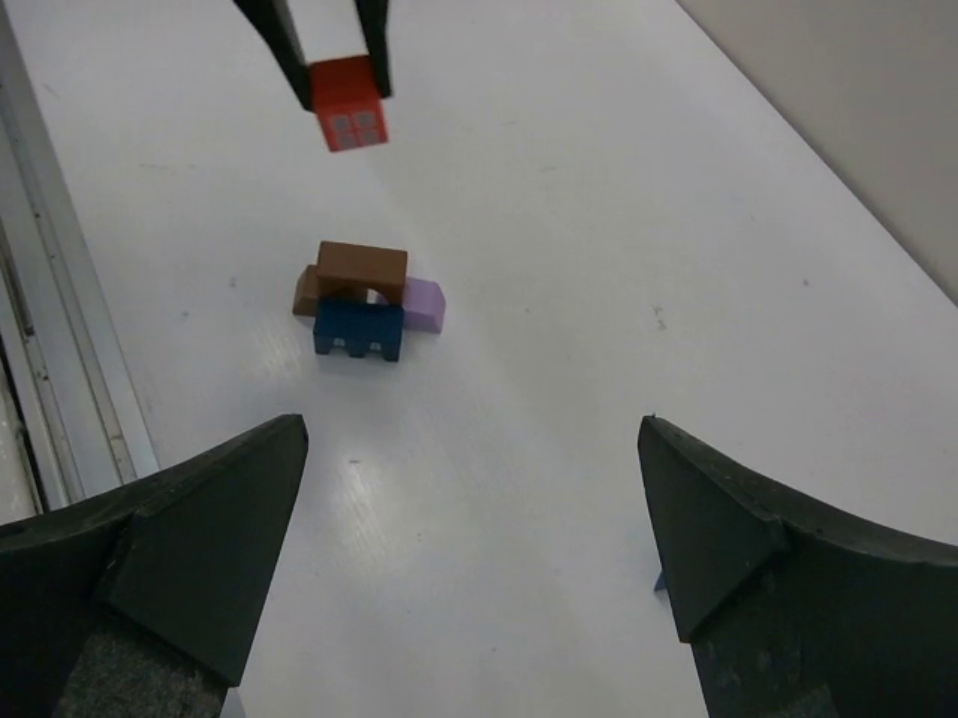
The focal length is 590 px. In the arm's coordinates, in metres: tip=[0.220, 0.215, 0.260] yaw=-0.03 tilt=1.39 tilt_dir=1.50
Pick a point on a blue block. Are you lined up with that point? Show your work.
Blue block: pixel (359, 329)
Where the gripper would land if it went straight down: (405, 579)
Offset right in the picture ≈ -0.046 m
Offset up in the picture ≈ 0.155 m
Picture right, in the arm's axes = (cos(yaw), sin(yaw)) = (cos(-0.03), sin(-0.03)) = (1.000, -0.030)
Picture up, in the arm's axes = (-sin(yaw), cos(yaw)) = (0.030, 1.000)
Move = offset right × picture right + offset up × picture up = -0.046 × (1.000, -0.030) + 0.155 × (0.030, 1.000) = (-0.041, 0.156) m
Goal = tip + move = (0.220, 0.215) + (-0.041, 0.156) = (0.179, 0.371) m
Length of the move = √((-0.041)² + 0.156²) = 0.161 m
Lined up (within 0.02 m)? 0.161 ≥ 0.02, so no
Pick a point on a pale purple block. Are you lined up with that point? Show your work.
Pale purple block: pixel (424, 305)
Where the gripper would land if it went straight down: (405, 579)
Offset right in the picture ≈ -0.002 m
Offset up in the picture ≈ 0.183 m
Picture right, in the arm's axes = (cos(yaw), sin(yaw)) = (cos(-0.03), sin(-0.03)) = (1.000, -0.030)
Picture up, in the arm's axes = (-sin(yaw), cos(yaw)) = (0.030, 1.000)
Move = offset right × picture right + offset up × picture up = -0.002 × (1.000, -0.030) + 0.183 × (0.030, 1.000) = (0.003, 0.183) m
Goal = tip + move = (0.220, 0.215) + (0.003, 0.183) = (0.223, 0.398) m
Length of the move = √(0.003² + 0.183²) = 0.183 m
Lined up (within 0.02 m)? 0.183 ≥ 0.02, so no
